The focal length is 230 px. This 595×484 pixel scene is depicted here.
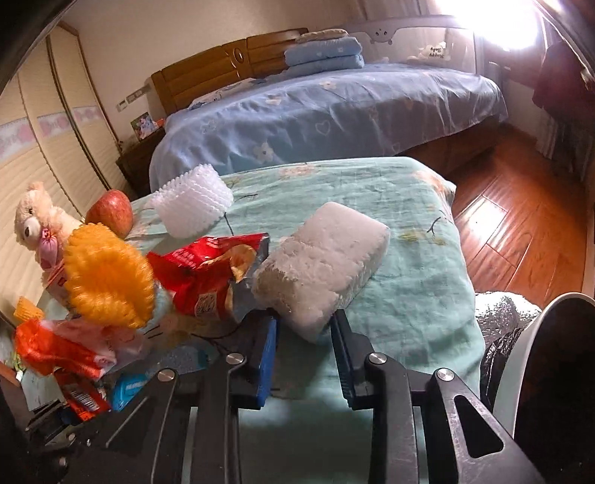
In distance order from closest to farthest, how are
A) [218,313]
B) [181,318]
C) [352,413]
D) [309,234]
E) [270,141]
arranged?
1. [352,413]
2. [218,313]
3. [309,234]
4. [181,318]
5. [270,141]

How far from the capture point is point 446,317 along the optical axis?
0.11 metres

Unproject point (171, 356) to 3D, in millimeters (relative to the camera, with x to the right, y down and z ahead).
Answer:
(-83, 73, 121)

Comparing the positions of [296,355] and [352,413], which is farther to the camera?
[296,355]

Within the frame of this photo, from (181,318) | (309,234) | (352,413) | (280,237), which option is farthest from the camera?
(280,237)

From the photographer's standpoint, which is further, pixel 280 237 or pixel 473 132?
pixel 473 132

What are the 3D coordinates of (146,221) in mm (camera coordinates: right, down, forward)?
(-231, -35, 297)

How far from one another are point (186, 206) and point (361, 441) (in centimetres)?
22.6

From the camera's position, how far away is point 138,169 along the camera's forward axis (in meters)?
1.64

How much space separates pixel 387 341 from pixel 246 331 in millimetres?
75

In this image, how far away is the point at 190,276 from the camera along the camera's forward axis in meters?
0.13

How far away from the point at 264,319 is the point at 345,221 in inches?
2.92

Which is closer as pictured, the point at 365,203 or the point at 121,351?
the point at 121,351

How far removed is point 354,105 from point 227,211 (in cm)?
43.2

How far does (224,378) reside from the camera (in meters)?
0.06

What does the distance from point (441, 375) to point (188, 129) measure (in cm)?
56.1

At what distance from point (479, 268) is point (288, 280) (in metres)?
0.80

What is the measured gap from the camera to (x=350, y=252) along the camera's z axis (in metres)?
0.12

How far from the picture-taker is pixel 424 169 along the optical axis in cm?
22.2

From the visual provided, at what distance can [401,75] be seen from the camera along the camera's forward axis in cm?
55.2

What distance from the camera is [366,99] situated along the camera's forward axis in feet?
1.59

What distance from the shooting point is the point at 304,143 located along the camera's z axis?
460 millimetres

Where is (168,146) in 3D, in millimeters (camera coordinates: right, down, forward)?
(-286, -215, 423)
